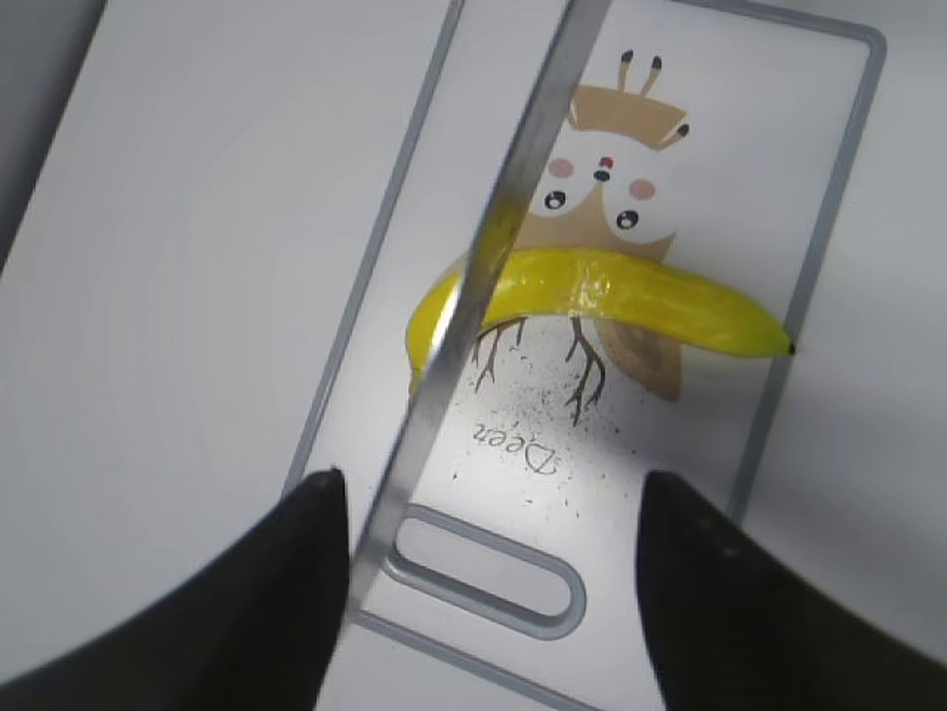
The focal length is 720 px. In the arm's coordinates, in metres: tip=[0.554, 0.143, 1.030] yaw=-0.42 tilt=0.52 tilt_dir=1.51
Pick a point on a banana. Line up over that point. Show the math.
Banana: at (666, 299)
Going straight down, the gripper lands at: (583, 460)
Gap right in the image ~ 0.041 m
Gap up in the image ~ 0.075 m
Image right, in the arm's axes = (cos(yaw), sin(yaw)) = (cos(-0.42), sin(-0.42)) = (0.913, -0.408)
Image up, in the arm's axes = (-sin(yaw), cos(yaw)) = (0.408, 0.913)
Move = gap right * image right + gap up * image up = 0.041 * (0.913, -0.408) + 0.075 * (0.408, 0.913) = (0.068, 0.052) m
Goal = tip + move = (0.554, 0.143) + (0.068, 0.052) = (0.622, 0.195) m
Distance to move = sqrt(0.068**2 + 0.052**2) = 0.086 m
Lined up before moving (within 0.02 m)? 0.086 >= 0.02, so no
